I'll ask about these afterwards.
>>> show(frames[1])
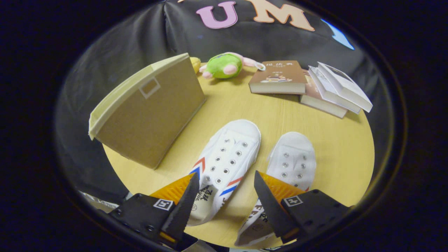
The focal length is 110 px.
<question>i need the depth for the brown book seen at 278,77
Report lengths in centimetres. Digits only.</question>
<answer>27.7</answer>
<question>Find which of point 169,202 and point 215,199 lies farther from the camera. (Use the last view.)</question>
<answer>point 215,199</answer>
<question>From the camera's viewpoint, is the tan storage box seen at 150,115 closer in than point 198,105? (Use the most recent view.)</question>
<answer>yes</answer>
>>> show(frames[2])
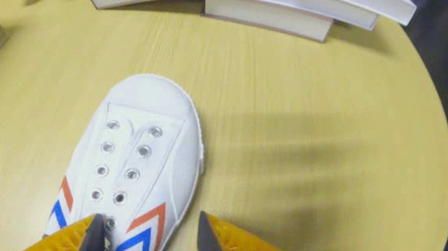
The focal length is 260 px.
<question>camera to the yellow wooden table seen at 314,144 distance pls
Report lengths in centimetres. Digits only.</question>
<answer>23.4</answer>
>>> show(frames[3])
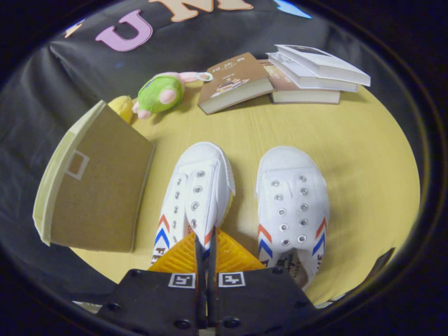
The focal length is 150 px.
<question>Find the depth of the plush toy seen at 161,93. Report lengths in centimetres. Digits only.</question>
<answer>29.8</answer>
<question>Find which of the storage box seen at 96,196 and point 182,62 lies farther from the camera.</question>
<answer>point 182,62</answer>
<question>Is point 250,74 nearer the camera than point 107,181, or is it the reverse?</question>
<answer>point 107,181</answer>
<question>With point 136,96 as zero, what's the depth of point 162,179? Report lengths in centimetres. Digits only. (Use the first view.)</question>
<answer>7.2</answer>
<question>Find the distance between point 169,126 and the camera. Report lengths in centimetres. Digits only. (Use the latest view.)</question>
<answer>34.9</answer>
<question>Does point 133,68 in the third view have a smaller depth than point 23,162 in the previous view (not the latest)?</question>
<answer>no</answer>
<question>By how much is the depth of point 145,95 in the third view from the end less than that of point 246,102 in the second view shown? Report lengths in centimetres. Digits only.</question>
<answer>9.4</answer>
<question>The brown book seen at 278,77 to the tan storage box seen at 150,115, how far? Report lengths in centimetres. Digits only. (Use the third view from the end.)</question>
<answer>34.1</answer>
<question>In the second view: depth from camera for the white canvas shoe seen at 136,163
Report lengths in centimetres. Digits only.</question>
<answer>15.8</answer>
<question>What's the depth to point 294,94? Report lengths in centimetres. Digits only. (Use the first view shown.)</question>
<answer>29.4</answer>
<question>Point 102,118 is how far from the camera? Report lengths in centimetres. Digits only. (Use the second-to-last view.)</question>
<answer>17.1</answer>
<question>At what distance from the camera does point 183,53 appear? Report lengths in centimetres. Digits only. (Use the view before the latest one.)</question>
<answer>26.5</answer>
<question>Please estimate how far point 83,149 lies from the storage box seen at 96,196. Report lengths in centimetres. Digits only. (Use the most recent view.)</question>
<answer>8.2</answer>
